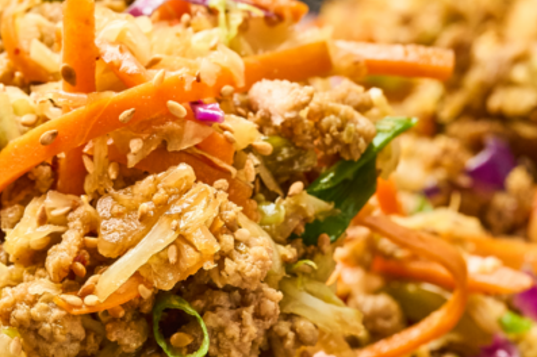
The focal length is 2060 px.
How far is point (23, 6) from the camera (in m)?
0.326
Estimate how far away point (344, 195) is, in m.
0.324
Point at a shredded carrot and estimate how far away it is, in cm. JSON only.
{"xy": [85, 129], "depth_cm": 29.8}
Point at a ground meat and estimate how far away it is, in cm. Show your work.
Position in the image: (315, 116)
Edge pixels: (249, 98), (374, 134)
Span in the image = √((374 - 249)² + (134 - 98)²) = 130 px
True span ≈ 2.0 cm
Depth = focal length × true span / span in the image = 2060 × 2.0 / 130 = 31.7 cm
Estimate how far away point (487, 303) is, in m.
0.361
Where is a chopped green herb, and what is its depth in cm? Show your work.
Position in the image: (352, 183)
Edge pixels: (309, 241), (398, 118)
Span in the image = √((398 - 309)² + (241 - 118)²) = 152 px
True span ≈ 2.4 cm
Depth = focal length × true span / span in the image = 2060 × 2.4 / 152 = 32.5 cm
